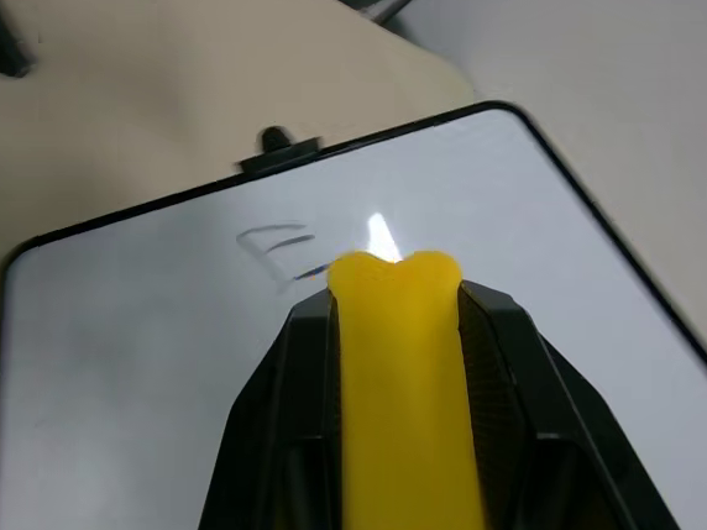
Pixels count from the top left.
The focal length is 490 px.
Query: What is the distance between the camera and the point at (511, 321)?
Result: 79 mm
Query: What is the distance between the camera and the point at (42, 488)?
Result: 131 mm
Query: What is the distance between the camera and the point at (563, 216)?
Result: 165 mm
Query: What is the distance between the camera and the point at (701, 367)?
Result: 137 mm
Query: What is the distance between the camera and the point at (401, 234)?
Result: 165 mm
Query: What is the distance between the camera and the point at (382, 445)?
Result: 81 mm
